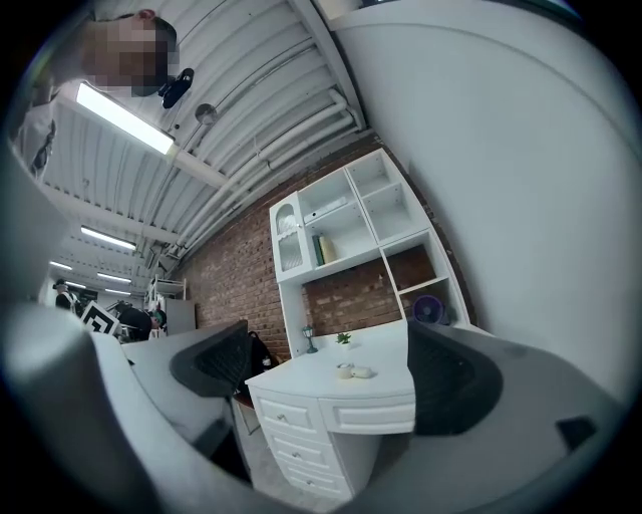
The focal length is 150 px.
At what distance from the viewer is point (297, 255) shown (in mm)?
1042

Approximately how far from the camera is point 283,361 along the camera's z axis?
3.822 feet

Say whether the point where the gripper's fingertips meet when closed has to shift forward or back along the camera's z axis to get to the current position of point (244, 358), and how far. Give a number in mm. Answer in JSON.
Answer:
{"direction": "back", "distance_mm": 34}

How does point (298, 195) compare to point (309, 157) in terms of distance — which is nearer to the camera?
point (298, 195)

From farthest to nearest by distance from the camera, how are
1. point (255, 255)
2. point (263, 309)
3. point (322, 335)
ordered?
point (255, 255)
point (263, 309)
point (322, 335)

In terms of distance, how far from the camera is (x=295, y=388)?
1.551 feet

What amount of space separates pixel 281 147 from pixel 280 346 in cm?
203.2

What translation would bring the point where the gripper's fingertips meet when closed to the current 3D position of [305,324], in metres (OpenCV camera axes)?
(-0.112, 0.516, 1.023)

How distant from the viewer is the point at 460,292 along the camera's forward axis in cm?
56.2

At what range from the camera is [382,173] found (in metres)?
1.114

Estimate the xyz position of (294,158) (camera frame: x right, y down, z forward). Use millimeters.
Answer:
(-306, -1108, 1610)

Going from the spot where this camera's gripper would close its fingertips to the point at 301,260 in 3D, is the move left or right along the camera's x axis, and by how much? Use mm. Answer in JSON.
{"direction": "left", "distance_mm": 121}

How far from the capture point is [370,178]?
3.763 ft

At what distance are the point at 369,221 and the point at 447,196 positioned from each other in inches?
19.66

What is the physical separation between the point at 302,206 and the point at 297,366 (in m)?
1.096

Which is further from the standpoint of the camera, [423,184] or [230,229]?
[230,229]

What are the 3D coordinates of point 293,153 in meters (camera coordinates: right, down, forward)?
(-0.295, -1.083, 1.476)

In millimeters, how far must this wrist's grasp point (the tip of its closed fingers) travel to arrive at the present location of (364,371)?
522

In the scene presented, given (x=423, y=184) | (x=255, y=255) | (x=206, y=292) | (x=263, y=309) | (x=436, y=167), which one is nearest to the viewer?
(x=436, y=167)

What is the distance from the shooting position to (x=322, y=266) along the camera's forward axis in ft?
3.098

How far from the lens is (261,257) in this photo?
1718 mm

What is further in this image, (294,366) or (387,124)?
(387,124)

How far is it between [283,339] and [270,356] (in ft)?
0.658

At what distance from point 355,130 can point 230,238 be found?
7.349 feet

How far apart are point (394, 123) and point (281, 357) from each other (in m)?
2.237

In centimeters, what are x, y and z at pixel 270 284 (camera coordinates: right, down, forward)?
(-53.3, 34.1, 155.7)

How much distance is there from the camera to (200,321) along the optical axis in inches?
85.32
